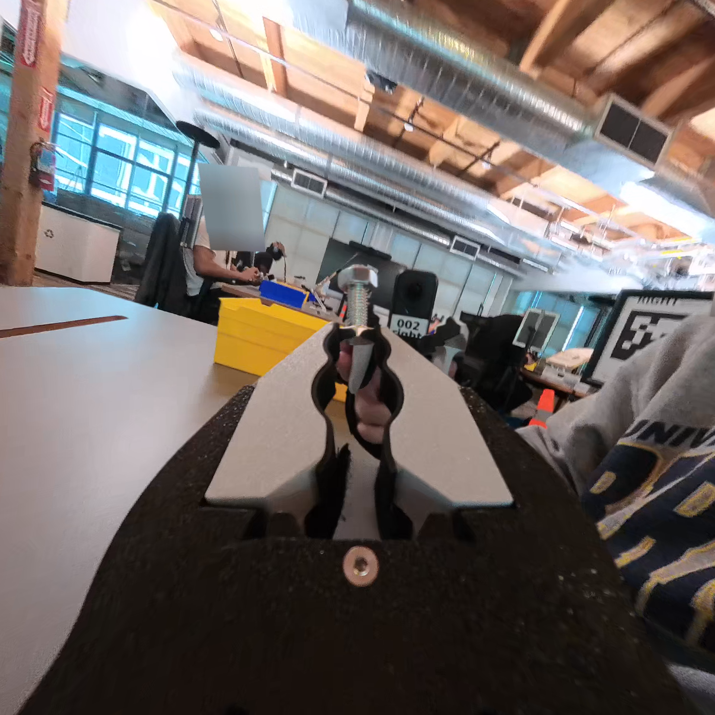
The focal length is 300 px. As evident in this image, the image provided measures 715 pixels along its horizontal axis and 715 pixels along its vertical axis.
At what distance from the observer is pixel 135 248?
4.29 meters

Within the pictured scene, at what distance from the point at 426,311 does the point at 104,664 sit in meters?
0.31

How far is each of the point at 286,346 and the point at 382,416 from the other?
26.9 centimetres

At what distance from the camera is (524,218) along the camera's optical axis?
16.234ft

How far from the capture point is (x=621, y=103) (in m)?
2.29

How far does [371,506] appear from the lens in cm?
26.1

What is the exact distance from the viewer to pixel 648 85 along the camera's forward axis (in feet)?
8.77

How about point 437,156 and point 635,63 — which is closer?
point 635,63

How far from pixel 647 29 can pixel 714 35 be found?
0.44m

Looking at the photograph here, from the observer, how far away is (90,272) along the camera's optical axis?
364.2cm

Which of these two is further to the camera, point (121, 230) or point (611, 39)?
point (121, 230)

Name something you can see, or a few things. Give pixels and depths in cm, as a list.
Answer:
- silver hex-head bolt (356,305): 13.8 cm
- yellow bin (255,336): 46.3 cm
- grey table (97,406): 26.8 cm

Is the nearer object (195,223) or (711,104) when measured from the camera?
(195,223)

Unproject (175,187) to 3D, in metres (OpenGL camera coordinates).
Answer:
(-2.845, 2.664, -4.691)

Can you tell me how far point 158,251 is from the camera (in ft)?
6.31

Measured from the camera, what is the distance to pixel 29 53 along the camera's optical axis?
90.18 inches

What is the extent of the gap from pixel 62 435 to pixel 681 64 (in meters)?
4.35

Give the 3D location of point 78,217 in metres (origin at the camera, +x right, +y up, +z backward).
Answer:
(-3.155, 1.583, -3.386)
